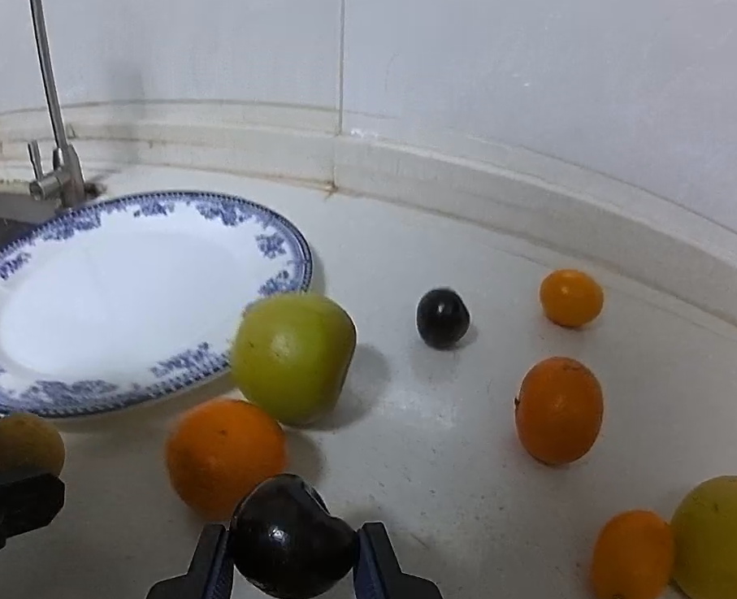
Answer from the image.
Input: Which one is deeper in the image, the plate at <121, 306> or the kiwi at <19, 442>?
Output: The plate
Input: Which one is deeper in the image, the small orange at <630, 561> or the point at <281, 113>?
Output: The point at <281, 113>
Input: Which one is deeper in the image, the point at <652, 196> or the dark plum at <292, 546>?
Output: The point at <652, 196>
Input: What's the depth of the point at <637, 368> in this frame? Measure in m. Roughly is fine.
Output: 0.25 meters
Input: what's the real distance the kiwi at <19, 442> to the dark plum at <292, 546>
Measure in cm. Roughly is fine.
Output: 8 centimeters
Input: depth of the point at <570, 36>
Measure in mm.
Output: 279 millimeters
